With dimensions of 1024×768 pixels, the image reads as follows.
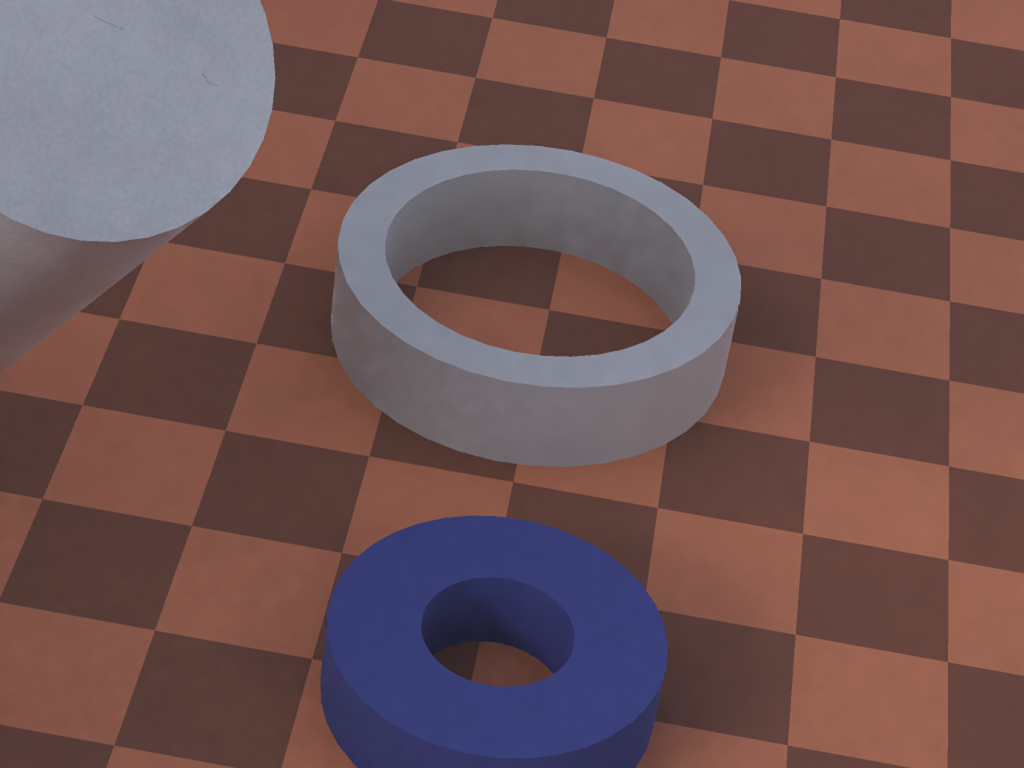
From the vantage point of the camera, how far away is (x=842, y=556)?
1.952 feet

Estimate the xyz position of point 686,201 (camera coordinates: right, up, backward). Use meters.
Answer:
(0.044, 0.046, -0.657)

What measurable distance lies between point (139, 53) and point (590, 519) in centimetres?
19.8

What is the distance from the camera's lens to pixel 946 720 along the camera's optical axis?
558 mm

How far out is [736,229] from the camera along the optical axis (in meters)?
0.692

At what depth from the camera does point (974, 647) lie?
1.892 feet

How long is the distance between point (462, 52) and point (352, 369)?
0.156m

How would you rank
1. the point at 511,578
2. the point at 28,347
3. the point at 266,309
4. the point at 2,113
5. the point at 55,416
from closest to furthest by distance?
the point at 2,113, the point at 28,347, the point at 511,578, the point at 55,416, the point at 266,309

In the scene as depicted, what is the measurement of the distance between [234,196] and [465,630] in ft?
0.557

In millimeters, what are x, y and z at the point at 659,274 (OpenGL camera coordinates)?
(37, 28, -658)

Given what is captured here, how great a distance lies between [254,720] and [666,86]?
278 millimetres

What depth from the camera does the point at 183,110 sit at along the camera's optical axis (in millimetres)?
437

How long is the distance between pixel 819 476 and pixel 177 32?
234mm

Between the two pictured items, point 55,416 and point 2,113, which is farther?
point 55,416

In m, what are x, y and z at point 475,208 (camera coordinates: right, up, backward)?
(-0.009, 0.045, -0.663)

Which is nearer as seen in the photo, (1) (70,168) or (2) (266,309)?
(1) (70,168)

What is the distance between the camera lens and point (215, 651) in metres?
0.548

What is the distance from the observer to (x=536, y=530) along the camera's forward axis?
561 millimetres

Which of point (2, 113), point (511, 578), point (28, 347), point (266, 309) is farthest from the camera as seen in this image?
point (266, 309)

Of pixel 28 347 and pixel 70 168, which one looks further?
pixel 28 347

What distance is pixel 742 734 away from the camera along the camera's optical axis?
0.547 meters

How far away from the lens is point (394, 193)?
0.645 meters

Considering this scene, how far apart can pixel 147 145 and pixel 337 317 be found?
19.7 cm
